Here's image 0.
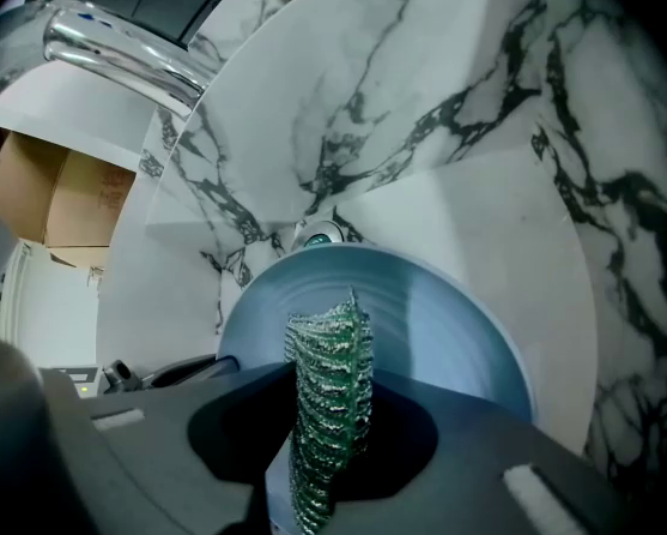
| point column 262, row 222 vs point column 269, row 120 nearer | Point column 269, row 120 |
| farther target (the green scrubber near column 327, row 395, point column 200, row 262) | Point column 200, row 262 |
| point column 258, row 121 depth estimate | 8 centimetres |
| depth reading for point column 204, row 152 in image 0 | 9 centimetres |
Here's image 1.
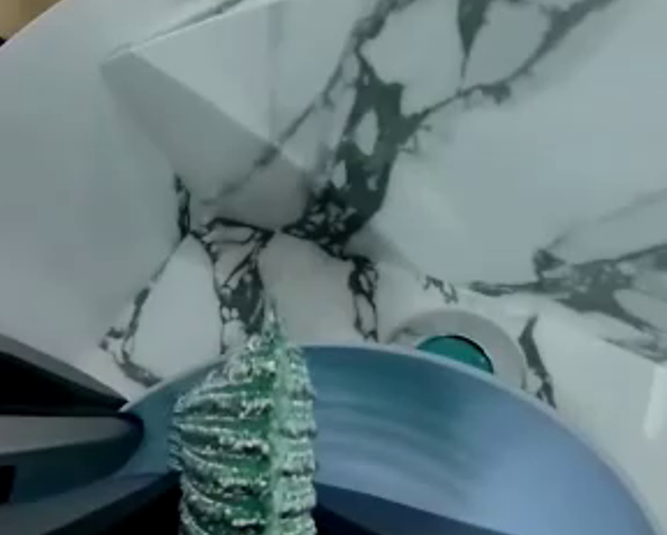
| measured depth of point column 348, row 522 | 7 centimetres |
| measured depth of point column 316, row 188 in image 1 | 17 centimetres |
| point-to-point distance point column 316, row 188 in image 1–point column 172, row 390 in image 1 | 11 centimetres |
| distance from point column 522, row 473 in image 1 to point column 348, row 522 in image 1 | 7 centimetres |
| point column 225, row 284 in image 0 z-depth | 25 centimetres |
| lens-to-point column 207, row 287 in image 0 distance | 24 centimetres |
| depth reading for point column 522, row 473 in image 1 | 10 centimetres |
